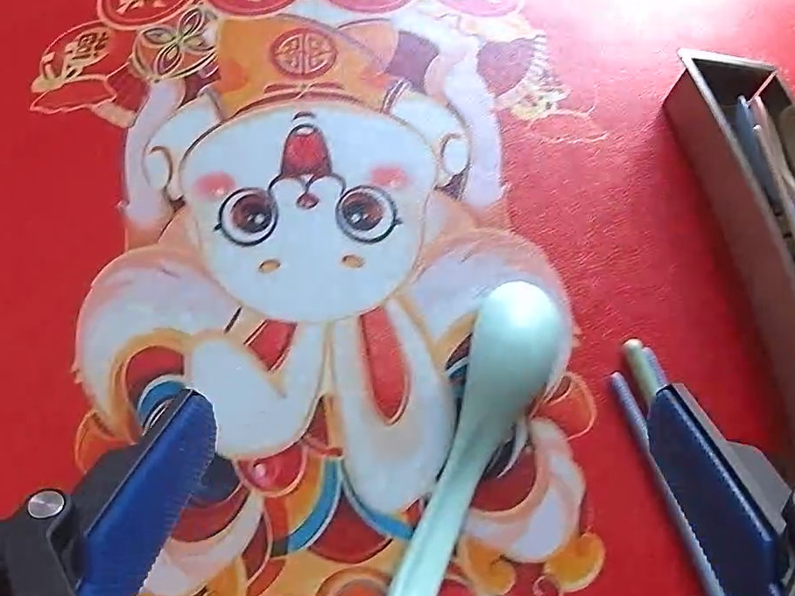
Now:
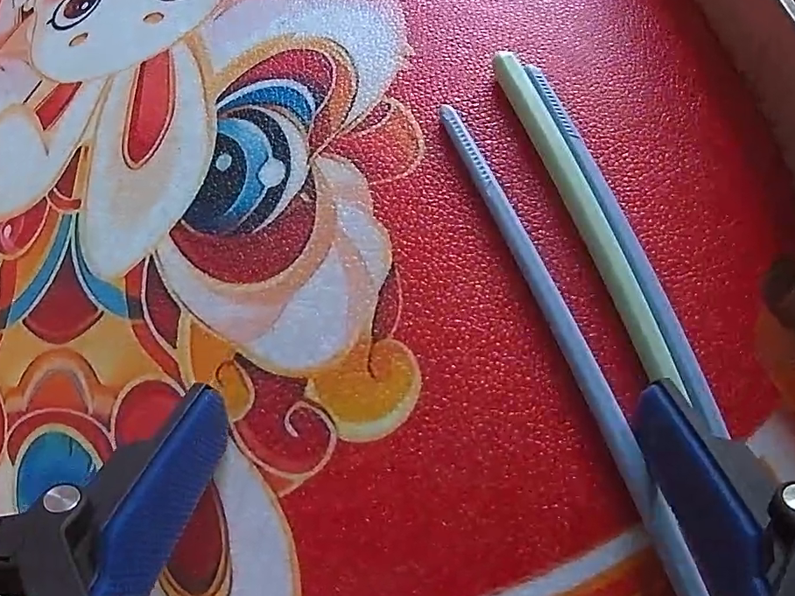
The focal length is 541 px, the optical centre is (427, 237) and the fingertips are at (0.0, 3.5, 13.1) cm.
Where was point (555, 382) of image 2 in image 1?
[672, 541]
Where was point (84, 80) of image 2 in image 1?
[298, 321]
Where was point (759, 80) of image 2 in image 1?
[770, 339]
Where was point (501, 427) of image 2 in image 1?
[644, 569]
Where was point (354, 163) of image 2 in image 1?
[555, 423]
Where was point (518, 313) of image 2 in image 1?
[651, 508]
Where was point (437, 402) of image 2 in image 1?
[612, 562]
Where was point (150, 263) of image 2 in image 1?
[424, 501]
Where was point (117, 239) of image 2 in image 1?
[389, 483]
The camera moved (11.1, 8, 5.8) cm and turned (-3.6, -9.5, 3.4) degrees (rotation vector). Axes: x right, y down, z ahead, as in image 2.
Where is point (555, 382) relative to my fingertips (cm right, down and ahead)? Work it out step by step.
Same point in image 1: (672, 541)
Lens distortion: too large to triangulate
Depth: about 11.9 cm
Right of the camera: about 3.0 cm
Down from the camera: about 3.3 cm
Offset = (right, down, depth) - fingertips = (3.0, 3.3, 11.9) - (0.0, 3.5, 13.1) = (3.0, -0.2, -1.2) cm
Between the fingers? maybe
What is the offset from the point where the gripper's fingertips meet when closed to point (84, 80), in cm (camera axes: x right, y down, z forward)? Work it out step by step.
Same point in image 1: (298, 321)
Lens distortion: too large to triangulate
Depth: about 16.3 cm
Right of the camera: about -12.6 cm
Down from the camera: about -5.8 cm
Offset = (right, down, depth) - fingertips = (-12.6, -5.8, 16.3) - (0.0, 3.5, 13.1) = (-12.6, -9.3, 3.2) cm
Between the fingers? no
